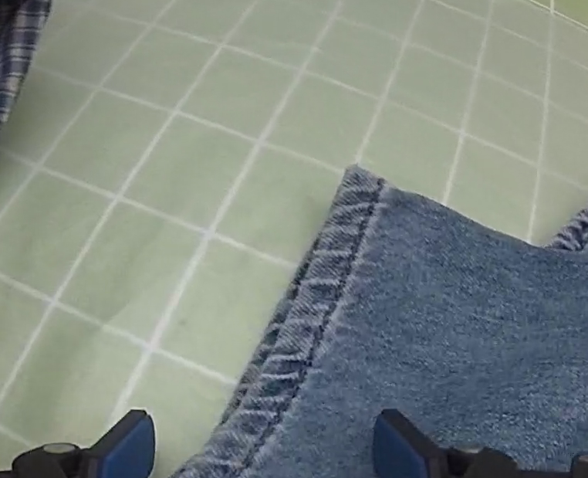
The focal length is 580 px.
Which is the far one, the point at (11,40) or the point at (377,131)? the point at (377,131)
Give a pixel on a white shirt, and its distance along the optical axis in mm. no white shirt in this image
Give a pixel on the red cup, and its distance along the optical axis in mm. can't see any red cup
Point to the green grid mat, then give the depth in mm. (266,50), 257 millimetres
Is the point at (268,210) farther from the camera than the point at (36,315)? yep
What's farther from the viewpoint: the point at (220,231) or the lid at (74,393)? no lid visible
